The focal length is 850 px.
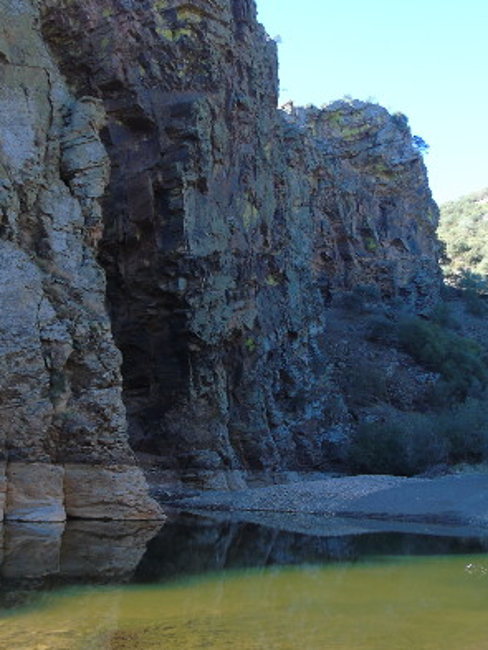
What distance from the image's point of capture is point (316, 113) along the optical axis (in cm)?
5956

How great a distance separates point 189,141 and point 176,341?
684 centimetres

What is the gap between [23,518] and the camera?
63.3 ft

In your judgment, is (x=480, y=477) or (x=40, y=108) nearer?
(x=40, y=108)

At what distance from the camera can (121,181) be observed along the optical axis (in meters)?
29.1

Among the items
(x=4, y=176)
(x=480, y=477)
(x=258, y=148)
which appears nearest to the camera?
(x=4, y=176)

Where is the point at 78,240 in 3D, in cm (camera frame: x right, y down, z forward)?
(-437, -222, 2283)

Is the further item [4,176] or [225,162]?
[225,162]

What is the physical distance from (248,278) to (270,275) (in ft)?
14.3

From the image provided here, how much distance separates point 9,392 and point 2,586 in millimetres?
8882

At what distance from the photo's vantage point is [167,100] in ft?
97.5

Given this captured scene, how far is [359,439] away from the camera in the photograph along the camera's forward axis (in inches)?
1438

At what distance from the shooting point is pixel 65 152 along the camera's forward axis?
23.5m

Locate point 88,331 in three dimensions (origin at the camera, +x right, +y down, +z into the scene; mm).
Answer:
(-3957, 178, 21880)

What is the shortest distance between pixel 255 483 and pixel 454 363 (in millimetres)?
20998

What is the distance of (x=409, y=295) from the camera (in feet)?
185

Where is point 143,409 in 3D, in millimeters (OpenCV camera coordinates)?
(-3573, 3003, 30265)

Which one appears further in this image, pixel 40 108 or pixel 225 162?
pixel 225 162

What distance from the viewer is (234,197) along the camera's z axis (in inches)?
1274

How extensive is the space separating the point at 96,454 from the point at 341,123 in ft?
142

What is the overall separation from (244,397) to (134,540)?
49.5ft

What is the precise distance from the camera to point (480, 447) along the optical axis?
111 feet

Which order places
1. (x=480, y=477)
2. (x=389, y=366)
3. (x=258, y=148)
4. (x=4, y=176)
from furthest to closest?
(x=389, y=366), (x=258, y=148), (x=480, y=477), (x=4, y=176)
